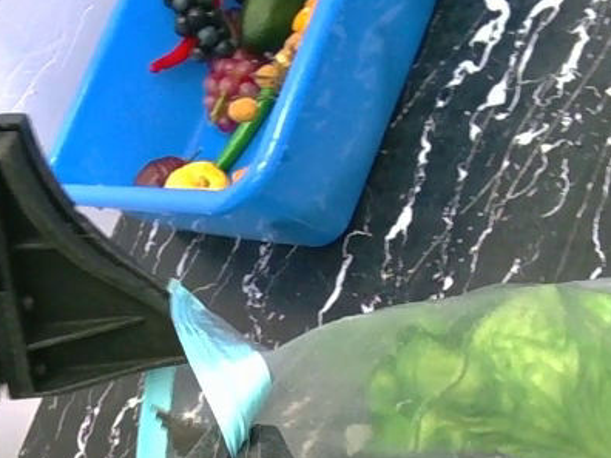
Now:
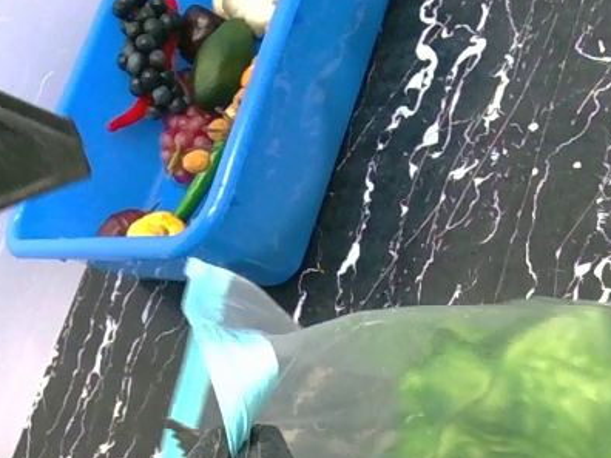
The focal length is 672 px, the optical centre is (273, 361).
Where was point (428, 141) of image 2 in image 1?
[493, 100]
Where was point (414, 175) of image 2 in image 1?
[475, 137]
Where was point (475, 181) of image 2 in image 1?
[543, 147]
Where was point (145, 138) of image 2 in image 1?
[188, 80]
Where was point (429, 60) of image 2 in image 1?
[500, 11]
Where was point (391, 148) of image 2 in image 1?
[451, 106]
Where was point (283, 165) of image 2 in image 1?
[336, 120]
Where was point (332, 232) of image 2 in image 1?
[383, 193]
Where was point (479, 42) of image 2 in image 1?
out of view
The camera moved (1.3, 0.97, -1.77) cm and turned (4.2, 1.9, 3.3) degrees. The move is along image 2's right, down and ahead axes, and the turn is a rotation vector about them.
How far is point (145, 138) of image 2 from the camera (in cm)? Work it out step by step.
Same point in image 1: (188, 80)
Lens distortion: small
Without the rotation = (188, 80) rotated by (-4.2, -1.9, -3.3) degrees = (154, 141)
Shift in x = 154 − 145 = 9 px, too small to triangulate
Estimated depth ≈ 70.4 cm
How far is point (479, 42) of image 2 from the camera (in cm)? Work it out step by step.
Same point in image 1: out of view, so can't triangulate
Estimated depth ≈ 50.5 cm
